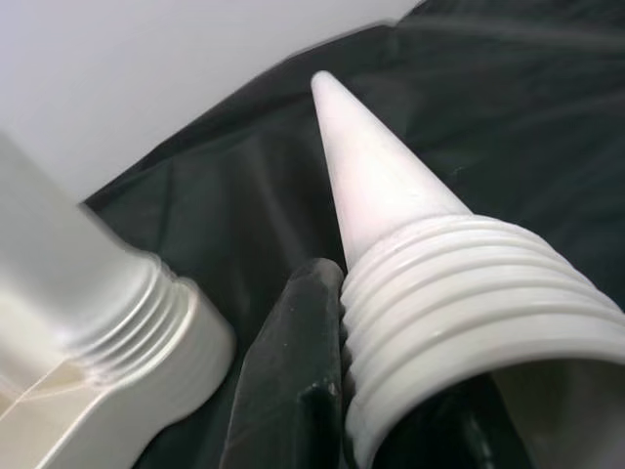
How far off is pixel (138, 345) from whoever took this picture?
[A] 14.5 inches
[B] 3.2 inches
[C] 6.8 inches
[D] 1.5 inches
C
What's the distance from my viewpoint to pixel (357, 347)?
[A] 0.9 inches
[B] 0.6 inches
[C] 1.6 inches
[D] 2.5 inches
D
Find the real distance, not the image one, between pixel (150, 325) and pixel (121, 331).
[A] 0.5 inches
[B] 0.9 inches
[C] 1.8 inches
A
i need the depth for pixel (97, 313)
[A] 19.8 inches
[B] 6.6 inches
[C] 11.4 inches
B
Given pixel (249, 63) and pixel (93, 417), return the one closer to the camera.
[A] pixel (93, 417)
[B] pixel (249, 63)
A
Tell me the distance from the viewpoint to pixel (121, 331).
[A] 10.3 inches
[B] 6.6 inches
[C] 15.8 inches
B
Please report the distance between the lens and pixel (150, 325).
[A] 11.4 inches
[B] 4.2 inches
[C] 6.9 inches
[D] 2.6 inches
C
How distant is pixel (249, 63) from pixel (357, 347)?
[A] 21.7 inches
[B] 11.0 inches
A
